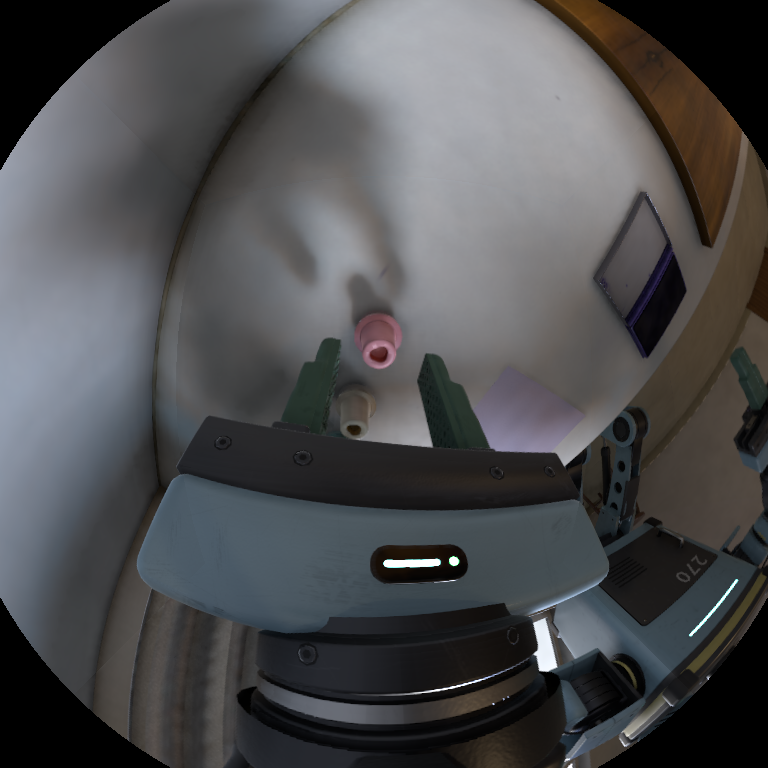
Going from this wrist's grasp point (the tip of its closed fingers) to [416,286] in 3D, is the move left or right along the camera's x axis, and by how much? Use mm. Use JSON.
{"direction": "right", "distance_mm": 24}

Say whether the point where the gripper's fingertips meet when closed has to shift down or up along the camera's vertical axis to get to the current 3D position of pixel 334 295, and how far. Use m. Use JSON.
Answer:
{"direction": "up", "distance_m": 0.047}

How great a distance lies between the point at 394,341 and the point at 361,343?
0.074ft

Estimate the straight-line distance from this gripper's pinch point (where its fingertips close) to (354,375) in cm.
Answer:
6.1

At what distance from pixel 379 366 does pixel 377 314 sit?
0.036m

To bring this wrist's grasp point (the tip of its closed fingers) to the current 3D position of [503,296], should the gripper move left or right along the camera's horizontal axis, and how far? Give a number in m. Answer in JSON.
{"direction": "right", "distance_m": 0.091}

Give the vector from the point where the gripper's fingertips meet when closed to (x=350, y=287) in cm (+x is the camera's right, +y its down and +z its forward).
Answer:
(-2.1, -5.2, 1.8)

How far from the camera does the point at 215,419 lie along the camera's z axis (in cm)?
6.0

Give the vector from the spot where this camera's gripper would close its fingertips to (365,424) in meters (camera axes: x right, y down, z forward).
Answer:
(-0.011, 0.042, 0.033)

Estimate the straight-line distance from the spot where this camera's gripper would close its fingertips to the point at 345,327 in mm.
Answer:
51

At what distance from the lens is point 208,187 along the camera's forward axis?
0.119 meters

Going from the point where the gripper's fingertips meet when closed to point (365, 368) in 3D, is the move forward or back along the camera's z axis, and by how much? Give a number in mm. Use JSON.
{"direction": "forward", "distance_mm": 53}

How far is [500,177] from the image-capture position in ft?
0.417

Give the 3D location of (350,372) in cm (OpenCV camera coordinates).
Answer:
(-2.6, -0.9, 20.7)

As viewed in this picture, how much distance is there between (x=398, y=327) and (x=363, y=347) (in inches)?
1.32

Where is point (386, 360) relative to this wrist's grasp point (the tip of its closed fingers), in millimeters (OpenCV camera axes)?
(3, -1, 5)

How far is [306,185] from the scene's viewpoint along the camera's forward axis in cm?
12.9

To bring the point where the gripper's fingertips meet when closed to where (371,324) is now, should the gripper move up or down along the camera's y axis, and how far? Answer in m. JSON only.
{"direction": "up", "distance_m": 0.025}

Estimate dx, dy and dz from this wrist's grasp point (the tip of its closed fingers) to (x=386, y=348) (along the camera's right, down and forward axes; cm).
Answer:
(0.3, -0.7, 0.1)

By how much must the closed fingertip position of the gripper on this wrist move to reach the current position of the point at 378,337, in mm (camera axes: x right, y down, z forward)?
(-1, -13, -1)
